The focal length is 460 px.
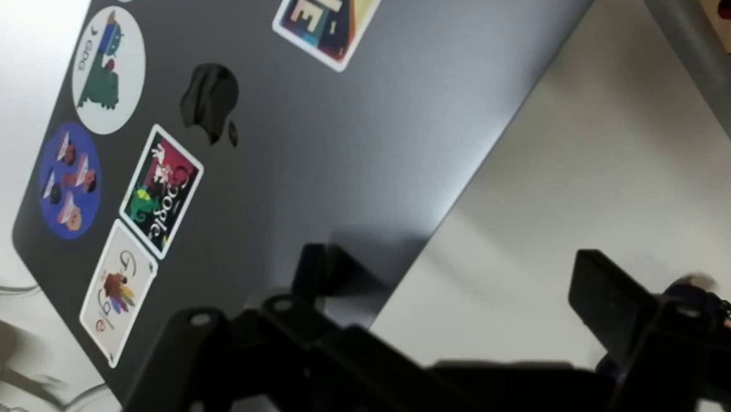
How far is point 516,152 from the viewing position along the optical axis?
1.083 ft

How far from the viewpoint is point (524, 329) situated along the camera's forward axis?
16.30 inches

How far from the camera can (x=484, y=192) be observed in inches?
13.38

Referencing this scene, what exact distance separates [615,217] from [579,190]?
0.158 ft

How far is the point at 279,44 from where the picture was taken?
0.542 feet

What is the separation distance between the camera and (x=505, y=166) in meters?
0.334

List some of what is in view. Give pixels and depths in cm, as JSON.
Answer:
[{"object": "lid", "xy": [339, 146], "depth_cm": 15.3}]

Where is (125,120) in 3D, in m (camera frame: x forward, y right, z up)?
(0.210, -0.109, 0.039)

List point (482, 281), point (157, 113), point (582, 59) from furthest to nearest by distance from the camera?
1. point (482, 281)
2. point (582, 59)
3. point (157, 113)

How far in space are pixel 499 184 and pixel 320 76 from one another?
21.8 cm

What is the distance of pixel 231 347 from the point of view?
0.352 feet

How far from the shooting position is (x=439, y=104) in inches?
5.34

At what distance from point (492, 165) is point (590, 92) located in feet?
0.271

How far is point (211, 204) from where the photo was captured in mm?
182

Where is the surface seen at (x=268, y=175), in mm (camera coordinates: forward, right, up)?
(168, -35, 11)

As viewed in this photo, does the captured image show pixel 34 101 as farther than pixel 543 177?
No

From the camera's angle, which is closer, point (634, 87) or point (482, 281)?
point (634, 87)

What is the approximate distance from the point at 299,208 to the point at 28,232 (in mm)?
188
